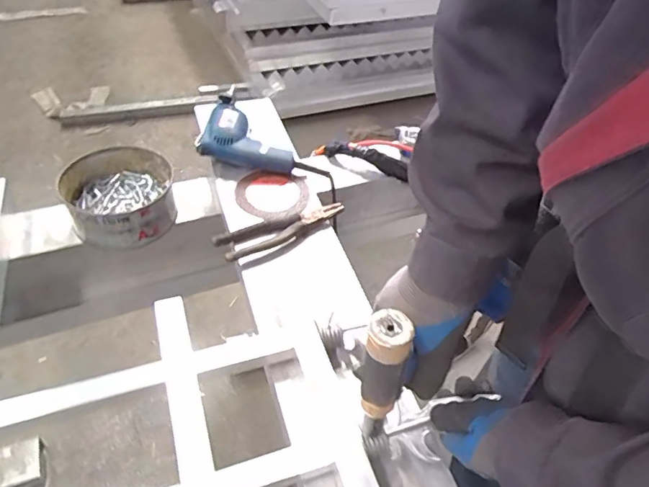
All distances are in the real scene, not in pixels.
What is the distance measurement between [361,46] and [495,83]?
2048 millimetres

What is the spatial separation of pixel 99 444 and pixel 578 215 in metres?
1.21

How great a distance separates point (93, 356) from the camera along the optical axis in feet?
4.45

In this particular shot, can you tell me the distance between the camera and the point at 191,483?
1.534ft

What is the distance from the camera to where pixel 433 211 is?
1.299 ft

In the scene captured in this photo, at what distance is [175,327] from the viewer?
0.58 metres

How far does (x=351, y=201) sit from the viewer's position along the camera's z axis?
94.2 centimetres

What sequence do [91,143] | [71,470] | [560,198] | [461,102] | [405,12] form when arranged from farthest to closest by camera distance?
[91,143] > [405,12] > [71,470] > [461,102] > [560,198]

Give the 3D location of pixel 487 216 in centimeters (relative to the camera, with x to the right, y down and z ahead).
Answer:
(12.1, -2.0, 37.6)

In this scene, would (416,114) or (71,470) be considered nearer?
(71,470)

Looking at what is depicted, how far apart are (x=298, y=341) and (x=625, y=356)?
342 millimetres

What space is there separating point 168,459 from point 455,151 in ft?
3.52

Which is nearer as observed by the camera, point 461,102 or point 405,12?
point 461,102

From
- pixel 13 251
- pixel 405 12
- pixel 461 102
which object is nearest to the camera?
pixel 461 102

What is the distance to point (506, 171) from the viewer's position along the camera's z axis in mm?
371

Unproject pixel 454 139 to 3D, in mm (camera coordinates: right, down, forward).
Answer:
(98, -78, 378)

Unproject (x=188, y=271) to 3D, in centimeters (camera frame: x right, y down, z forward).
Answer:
(-23.4, 4.8, 87.1)

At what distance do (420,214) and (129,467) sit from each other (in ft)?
2.81

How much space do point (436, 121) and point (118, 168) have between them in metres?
0.64

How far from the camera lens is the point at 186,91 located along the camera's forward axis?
2246mm

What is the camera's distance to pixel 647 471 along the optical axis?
0.34 meters

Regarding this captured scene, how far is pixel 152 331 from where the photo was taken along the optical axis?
4.603 feet

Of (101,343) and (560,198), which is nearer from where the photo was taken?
(560,198)
